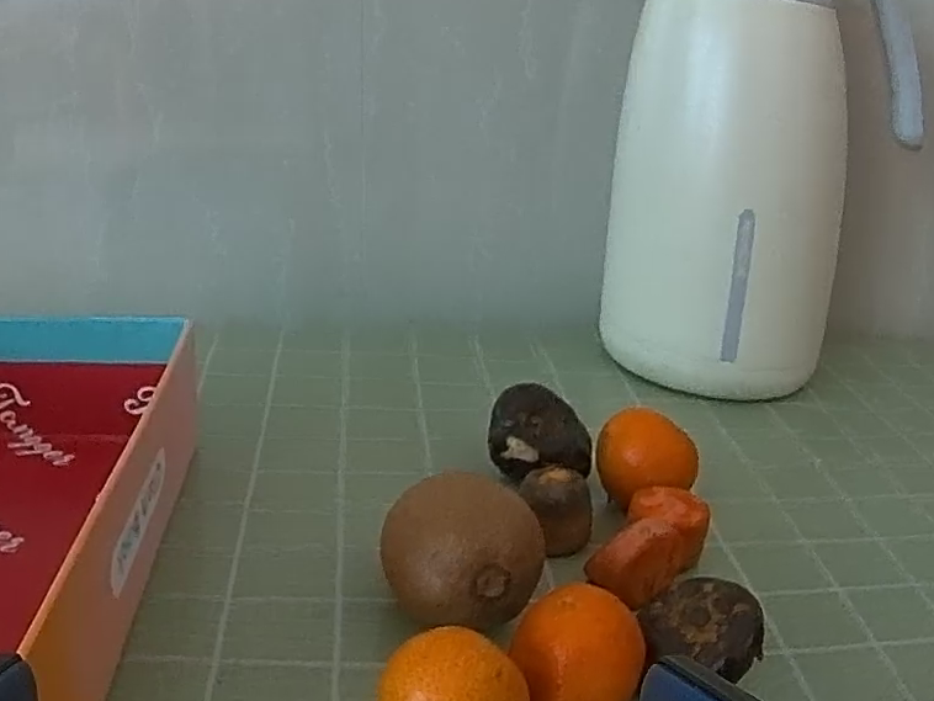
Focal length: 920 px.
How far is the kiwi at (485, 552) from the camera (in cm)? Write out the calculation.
Physical size ≈ 5.3 cm
Opposite edges: (380, 546), (546, 556)
Size in pixels = √((546 − 380)² + (556 − 546)²) = 166 px
Distance from the camera = focal length × physical size / size in pixels = 920 × 5.3 / 166 = 29.4 cm
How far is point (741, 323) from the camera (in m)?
0.446
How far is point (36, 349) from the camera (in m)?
0.412
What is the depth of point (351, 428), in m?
0.445
